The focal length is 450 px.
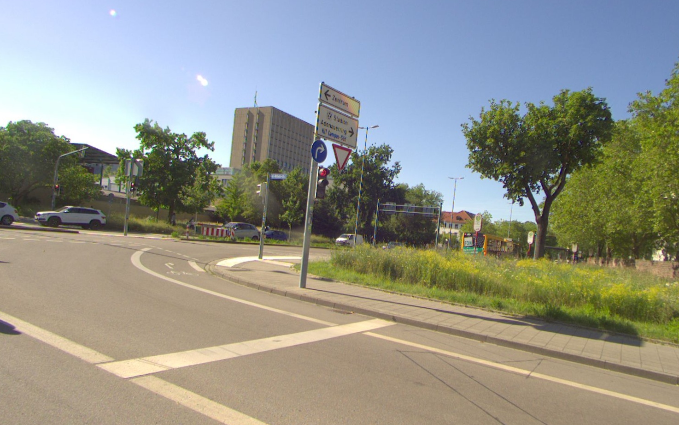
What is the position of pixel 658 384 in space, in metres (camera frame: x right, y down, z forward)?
(4.92, 2.53, 6.67)

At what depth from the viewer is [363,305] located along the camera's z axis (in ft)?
34.3

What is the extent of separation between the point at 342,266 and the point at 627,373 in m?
10.1

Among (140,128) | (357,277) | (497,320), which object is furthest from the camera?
(140,128)

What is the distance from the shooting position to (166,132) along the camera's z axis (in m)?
53.0

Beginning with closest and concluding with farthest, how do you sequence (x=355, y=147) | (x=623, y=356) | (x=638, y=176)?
(x=623, y=356)
(x=355, y=147)
(x=638, y=176)

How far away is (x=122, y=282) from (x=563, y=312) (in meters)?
10.4

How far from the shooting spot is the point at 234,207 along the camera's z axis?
6264cm

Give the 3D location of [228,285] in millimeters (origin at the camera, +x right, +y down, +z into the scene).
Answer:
(-2934, 1867, 12044)

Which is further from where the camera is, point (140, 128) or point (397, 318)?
point (140, 128)

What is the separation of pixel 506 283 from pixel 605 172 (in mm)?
31451

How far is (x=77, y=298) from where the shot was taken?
7.90 m

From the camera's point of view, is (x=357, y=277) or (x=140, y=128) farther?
(x=140, y=128)

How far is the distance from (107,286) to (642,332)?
11597 mm

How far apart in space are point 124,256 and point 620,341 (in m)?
14.6

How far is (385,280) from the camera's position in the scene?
14198 millimetres

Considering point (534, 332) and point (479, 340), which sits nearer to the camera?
point (479, 340)

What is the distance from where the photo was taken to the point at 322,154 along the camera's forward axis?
40.4 feet

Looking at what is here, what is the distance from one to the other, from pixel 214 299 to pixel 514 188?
19.8m

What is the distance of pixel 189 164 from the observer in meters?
56.0

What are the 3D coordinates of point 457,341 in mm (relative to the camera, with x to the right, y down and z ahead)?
(2149, 2264, 8098)

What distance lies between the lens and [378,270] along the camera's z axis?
15072mm

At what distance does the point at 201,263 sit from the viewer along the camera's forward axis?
54.2ft
